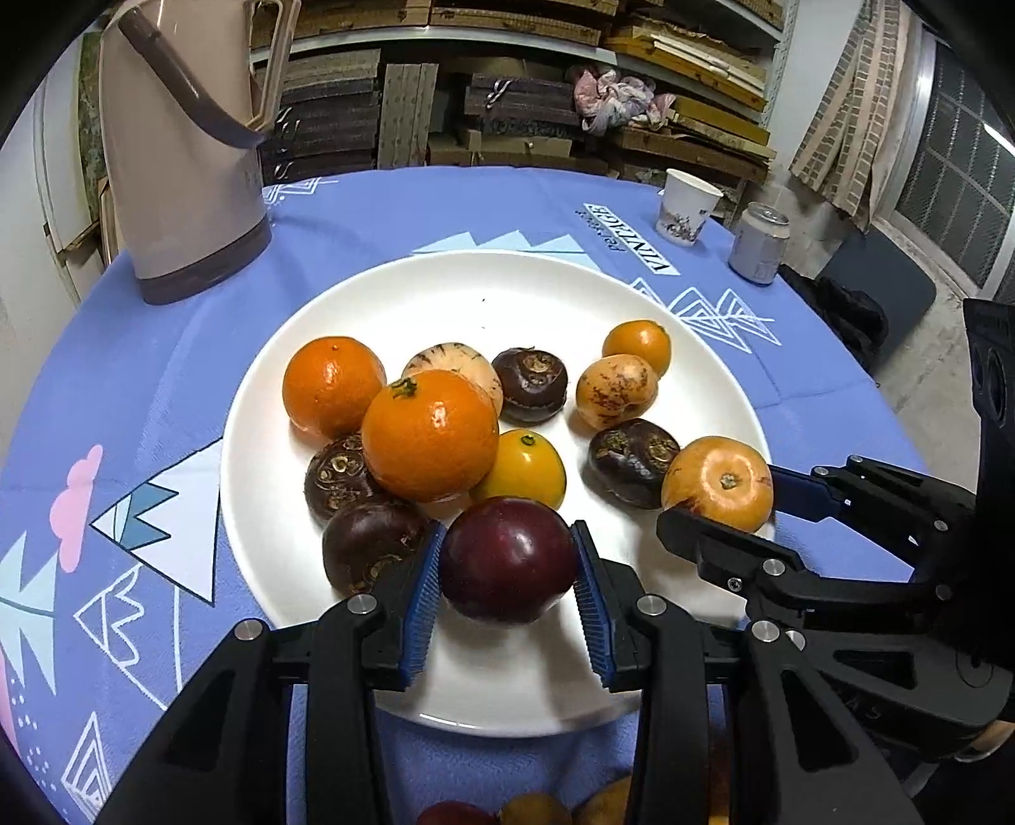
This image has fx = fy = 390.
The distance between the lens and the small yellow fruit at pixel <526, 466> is 5.4 in.
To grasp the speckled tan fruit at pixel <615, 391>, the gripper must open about 1.6 in.
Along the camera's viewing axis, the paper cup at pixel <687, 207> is 14.3 in out.
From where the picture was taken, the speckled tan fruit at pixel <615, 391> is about 6.7 in away.
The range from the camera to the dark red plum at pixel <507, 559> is 3.8 in.
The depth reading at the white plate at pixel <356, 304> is 8.1 in.
